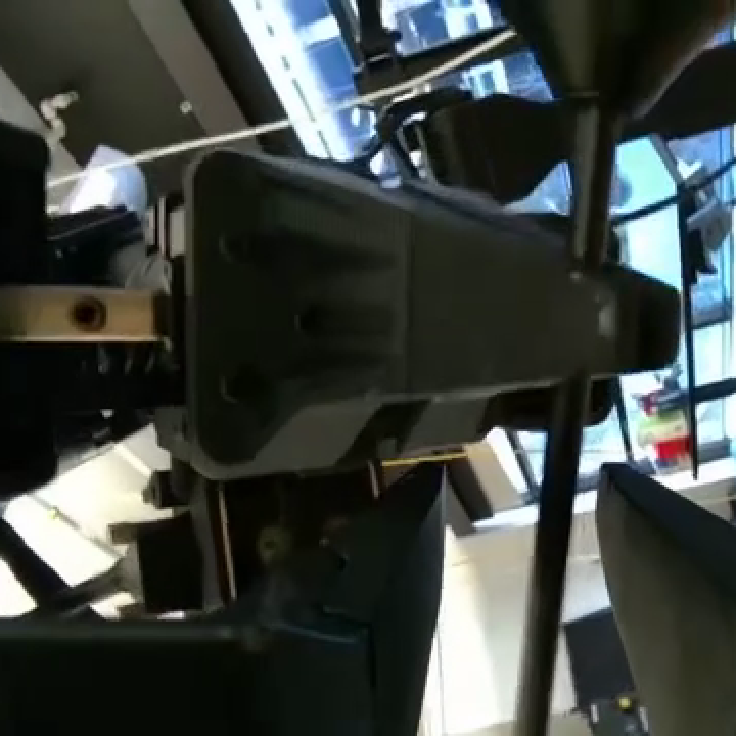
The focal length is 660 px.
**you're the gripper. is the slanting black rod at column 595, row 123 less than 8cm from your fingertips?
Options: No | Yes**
Yes

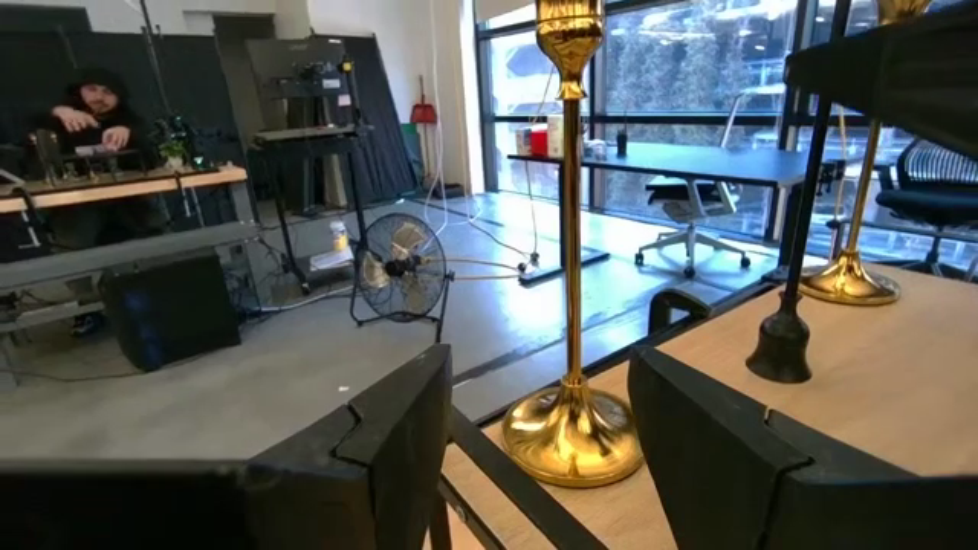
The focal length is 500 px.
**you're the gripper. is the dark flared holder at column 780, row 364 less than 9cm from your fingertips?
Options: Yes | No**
No

